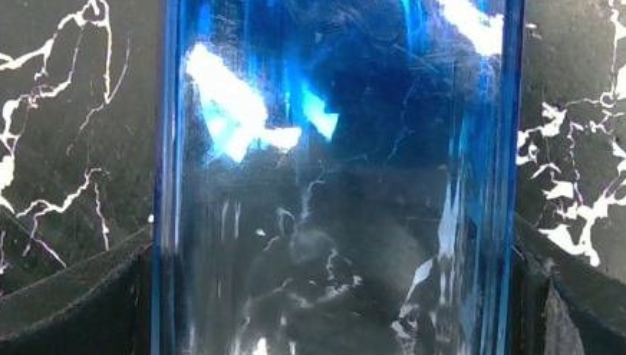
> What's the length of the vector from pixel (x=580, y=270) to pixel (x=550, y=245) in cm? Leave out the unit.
1.4
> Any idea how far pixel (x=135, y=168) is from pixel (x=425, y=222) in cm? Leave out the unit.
16.3
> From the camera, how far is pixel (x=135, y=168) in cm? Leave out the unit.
24.2
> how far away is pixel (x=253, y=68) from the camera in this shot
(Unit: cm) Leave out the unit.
10.2
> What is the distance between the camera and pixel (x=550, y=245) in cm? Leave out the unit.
11.0
